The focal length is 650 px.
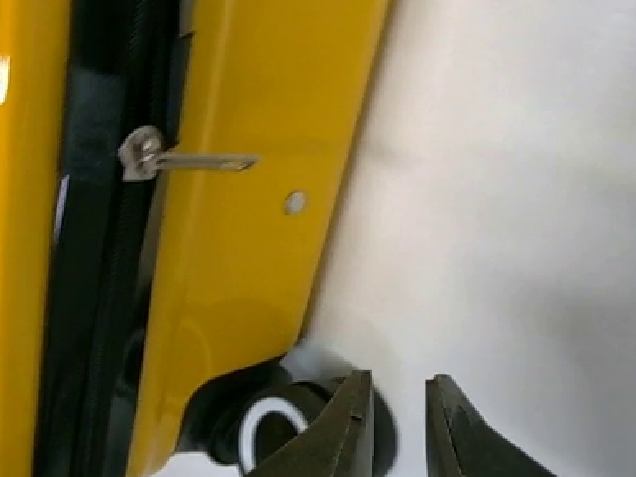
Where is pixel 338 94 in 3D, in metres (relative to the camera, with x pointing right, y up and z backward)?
(0.008, 0.051, -0.237)

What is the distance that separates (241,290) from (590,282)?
12.7 cm

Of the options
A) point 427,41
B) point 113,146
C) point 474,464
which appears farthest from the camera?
point 427,41

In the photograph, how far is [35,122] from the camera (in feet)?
0.56

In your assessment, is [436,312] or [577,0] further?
[436,312]

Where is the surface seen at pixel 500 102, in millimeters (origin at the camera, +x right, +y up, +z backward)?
(66, 49, -230)

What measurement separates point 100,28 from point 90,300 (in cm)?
8.0

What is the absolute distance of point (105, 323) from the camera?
21.0cm

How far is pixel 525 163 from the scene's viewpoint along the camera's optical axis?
22.4 centimetres

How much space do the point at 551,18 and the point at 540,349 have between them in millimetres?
114

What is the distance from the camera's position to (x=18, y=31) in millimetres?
157

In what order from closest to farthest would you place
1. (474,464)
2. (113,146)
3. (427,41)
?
1. (474,464)
2. (113,146)
3. (427,41)

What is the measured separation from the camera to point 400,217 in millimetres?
268

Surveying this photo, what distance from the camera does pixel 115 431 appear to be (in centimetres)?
22.8

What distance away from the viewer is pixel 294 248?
0.850 feet

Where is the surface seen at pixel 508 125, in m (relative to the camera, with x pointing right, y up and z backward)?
(0.068, 0.041, -0.228)

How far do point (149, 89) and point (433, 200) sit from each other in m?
0.12

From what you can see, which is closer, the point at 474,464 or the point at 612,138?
the point at 474,464

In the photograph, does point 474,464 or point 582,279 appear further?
point 582,279

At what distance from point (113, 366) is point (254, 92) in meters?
0.10

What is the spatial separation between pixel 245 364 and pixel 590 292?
5.59 inches

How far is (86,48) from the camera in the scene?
168mm

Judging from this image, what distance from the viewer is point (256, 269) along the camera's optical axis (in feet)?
0.82
